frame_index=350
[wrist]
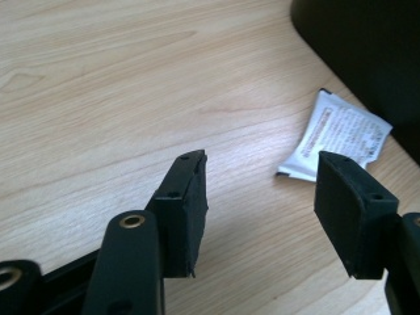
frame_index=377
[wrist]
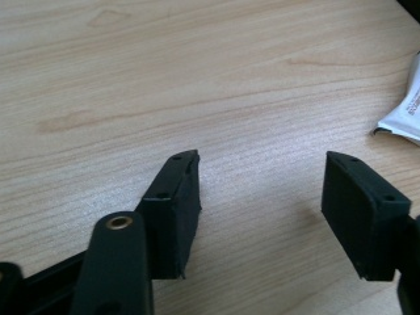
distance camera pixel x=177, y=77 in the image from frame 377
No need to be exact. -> 0.14 meters
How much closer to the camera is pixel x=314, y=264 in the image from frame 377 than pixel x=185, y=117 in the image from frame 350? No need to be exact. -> 0.05 meters
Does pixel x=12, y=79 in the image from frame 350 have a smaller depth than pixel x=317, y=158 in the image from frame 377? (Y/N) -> N
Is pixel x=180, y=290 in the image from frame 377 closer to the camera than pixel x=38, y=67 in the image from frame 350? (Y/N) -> Y
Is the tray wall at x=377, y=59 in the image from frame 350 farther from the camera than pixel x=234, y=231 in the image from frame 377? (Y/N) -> Y
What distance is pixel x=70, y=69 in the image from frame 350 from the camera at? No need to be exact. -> 0.17 meters
